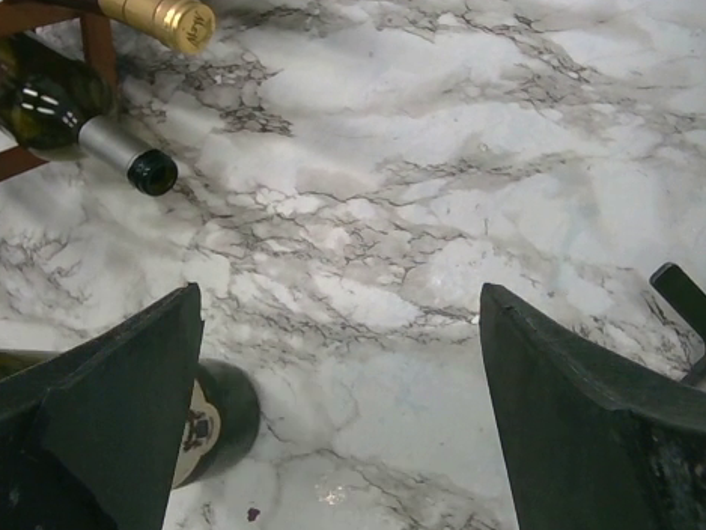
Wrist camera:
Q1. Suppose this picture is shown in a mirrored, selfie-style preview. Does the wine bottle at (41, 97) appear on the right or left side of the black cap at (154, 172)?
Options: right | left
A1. right

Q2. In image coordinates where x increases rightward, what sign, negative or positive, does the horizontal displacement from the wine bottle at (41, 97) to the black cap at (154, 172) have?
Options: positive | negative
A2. positive

